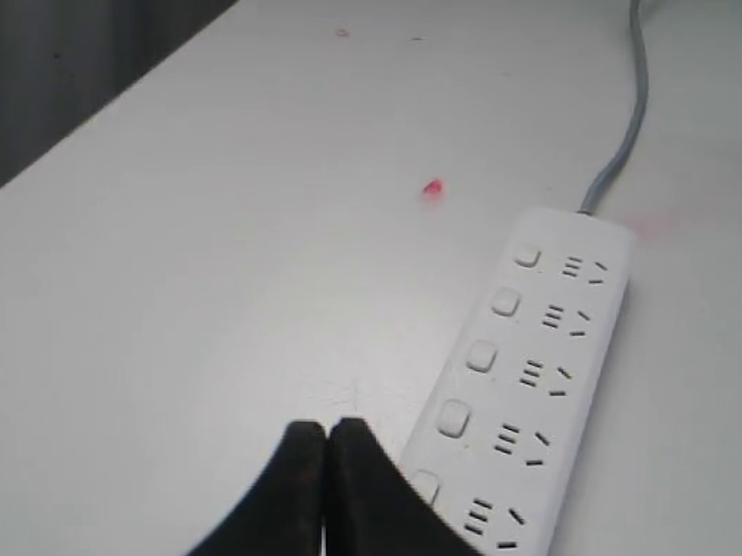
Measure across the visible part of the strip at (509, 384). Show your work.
Real span ~ 6.9 cm
Edges: (445, 365), (589, 408)
Span in pixels = sqrt((589 - 445)**2 + (408 - 365)**2) = 150 px
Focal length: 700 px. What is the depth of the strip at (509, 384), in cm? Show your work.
Distance = focal length * real span / span in pixels = 700 * 6.9 / 150 = 32.2 cm
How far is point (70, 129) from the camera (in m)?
0.984
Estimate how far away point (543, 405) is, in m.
0.333
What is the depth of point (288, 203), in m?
0.502
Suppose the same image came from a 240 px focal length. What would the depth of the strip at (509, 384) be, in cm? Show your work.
Distance = focal length * real span / span in pixels = 240 * 6.9 / 150 = 11.0 cm
